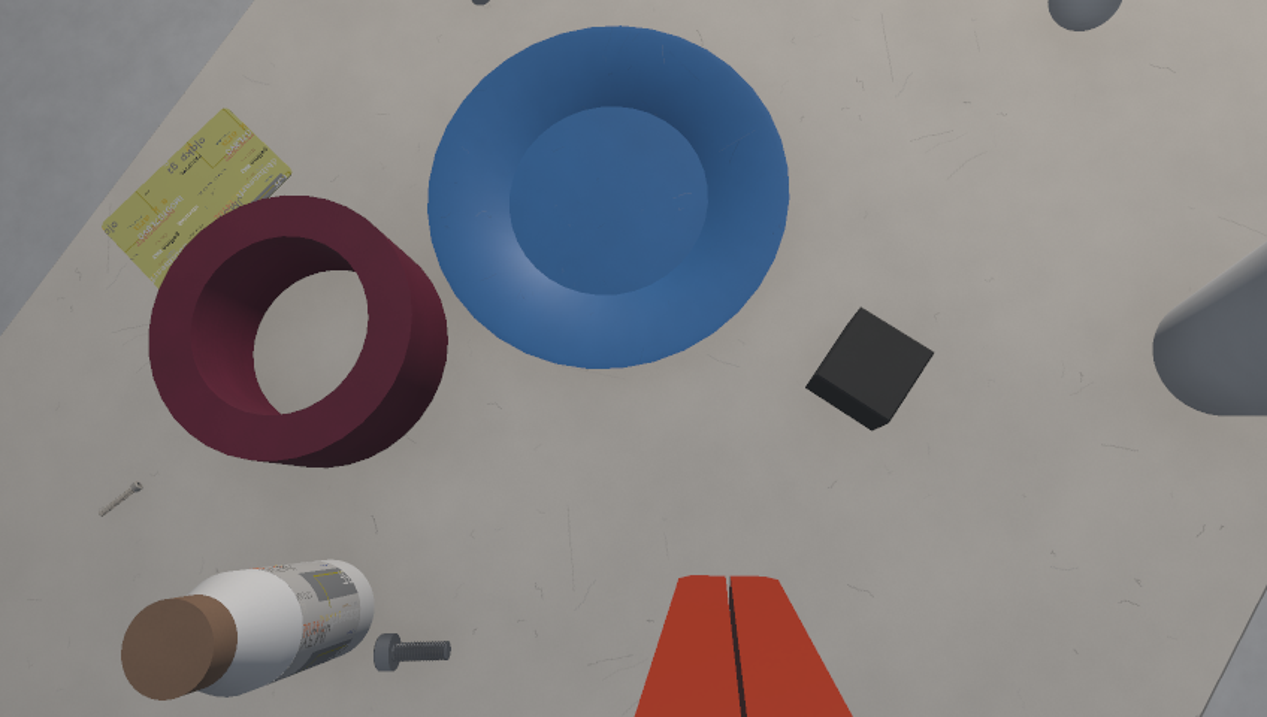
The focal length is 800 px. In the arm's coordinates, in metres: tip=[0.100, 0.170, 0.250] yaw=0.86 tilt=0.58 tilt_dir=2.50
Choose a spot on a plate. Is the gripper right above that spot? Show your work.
Plate: at (608, 197)
Spot straight below the gripper: (710, 542)
Error right in the picture ≈ -0.048 m
Error up in the picture ≈ 0.157 m
Picture right, in the arm's axes = (cos(yaw), sin(yaw)) = (cos(0.86), sin(0.86)) = (0.652, 0.758)
Picture up, in the arm's axes = (-sin(yaw), cos(yaw)) = (-0.758, 0.652)
Move = error right × picture right + error up × picture up = -0.048 × (0.652, 0.758) + 0.157 × (-0.758, 0.652) = (-0.150, 0.066) m
Target = tip + move = (0.100, 0.170) + (-0.150, 0.066) = (-0.050, 0.236) m
Length of the move = √((-0.150)² + 0.066²) = 0.164 m
Lined up (within 0.02 m)? 0.164 ≥ 0.02, so no
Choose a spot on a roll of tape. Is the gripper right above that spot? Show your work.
Roll of tape: at (232, 309)
Spot straight below the gripper: (710, 542)
Error right in the picture ≈ -0.214 m
Error up in the picture ≈ 0.098 m
Picture right, in the arm's axes = (cos(yaw), sin(yaw)) = (cos(0.86), sin(0.86)) = (0.652, 0.758)
Picture up, in the arm's axes = (-sin(yaw), cos(yaw)) = (-0.758, 0.652)
Move = error right × picture right + error up × picture up = -0.214 × (0.652, 0.758) + 0.098 × (-0.758, 0.652) = (-0.214, -0.098) m
Target = tip + move = (0.100, 0.170) + (-0.214, -0.098) = (-0.114, 0.072) m
Length of the move = √((-0.214)² + (-0.098)²) = 0.235 m
Lined up (within 0.02 m)? 0.235 ≥ 0.02, so no
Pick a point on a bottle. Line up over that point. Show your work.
Bottle: at (247, 629)
Spot straight below the gripper: (710, 542)
Error right in the picture ≈ -0.154 m
Error up in the picture ≈ -0.028 m
Picture right, in the arm's axes = (cos(yaw), sin(yaw)) = (cos(0.86), sin(0.86)) = (0.652, 0.758)
Picture up, in the arm's axes = (-sin(yaw), cos(yaw)) = (-0.758, 0.652)
Move = error right × picture right + error up × picture up = -0.154 × (0.652, 0.758) + (-0.028) × (-0.758, 0.652) = (-0.079, -0.135) m
Target = tip + move = (0.100, 0.170) + (-0.079, -0.135) = (0.021, 0.035) m
Length of the move = √((-0.079)² + (-0.135)²) = 0.156 m
Already lined up (within 0.02 m)? 0.156 ≥ 0.02, so no
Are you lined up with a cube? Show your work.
Cube: at (870, 369)
Spot straight below the gripper: (710, 542)
Error right in the picture ≈ 0.063 m
Error up in the picture ≈ 0.070 m
Picture right, in the arm's axes = (cos(yaw), sin(yaw)) = (cos(0.86), sin(0.86)) = (0.652, 0.758)
Picture up, in the arm's axes = (-sin(yaw), cos(yaw)) = (-0.758, 0.652)
Move = error right × picture right + error up × picture up = 0.063 × (0.652, 0.758) + 0.070 × (-0.758, 0.652) = (-0.012, 0.093) m
Target = tip + move = (0.100, 0.170) + (-0.012, 0.093) = (0.088, 0.263) m
Length of the move = √((-0.012)² + 0.093²) = 0.094 m
Lined up (within 0.02 m)? 0.094 ≥ 0.02, so no
